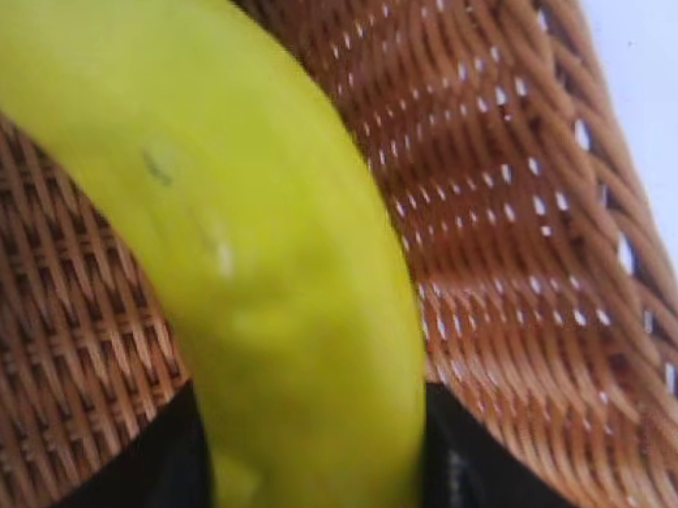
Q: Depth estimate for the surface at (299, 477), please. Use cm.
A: 9.2cm
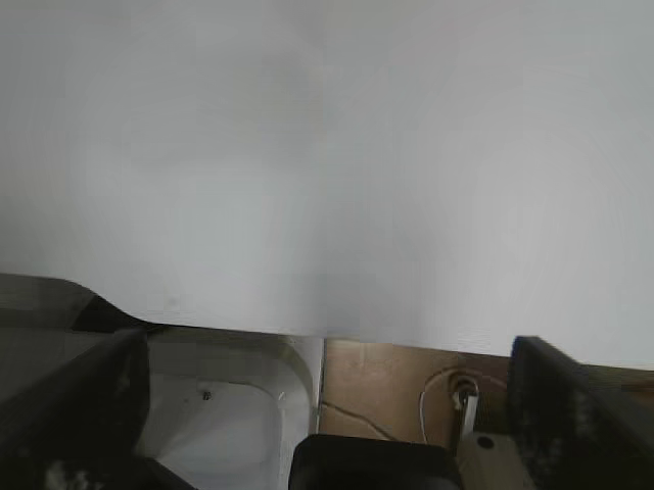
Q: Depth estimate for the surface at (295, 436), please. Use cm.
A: 50.2cm
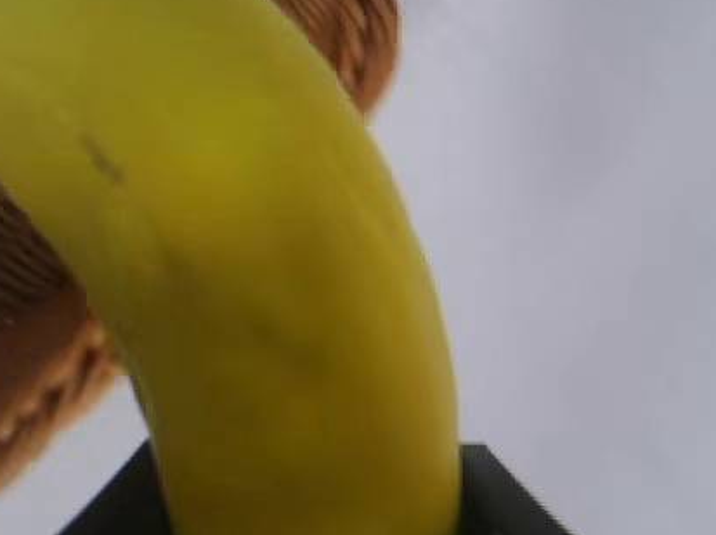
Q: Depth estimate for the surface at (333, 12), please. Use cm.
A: 23.9cm
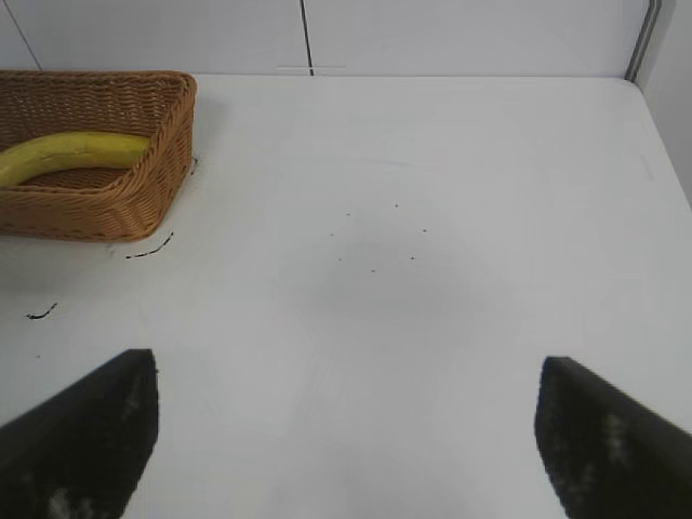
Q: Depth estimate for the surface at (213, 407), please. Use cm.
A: 39.4cm
